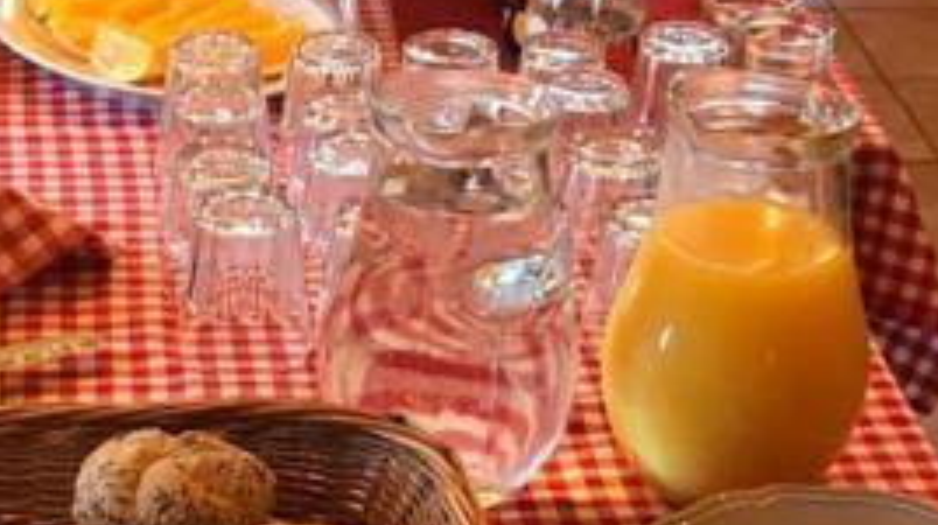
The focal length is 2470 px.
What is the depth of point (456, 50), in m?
1.748
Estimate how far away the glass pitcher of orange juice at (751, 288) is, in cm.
141.0
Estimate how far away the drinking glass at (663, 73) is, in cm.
174.3
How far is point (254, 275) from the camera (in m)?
1.616
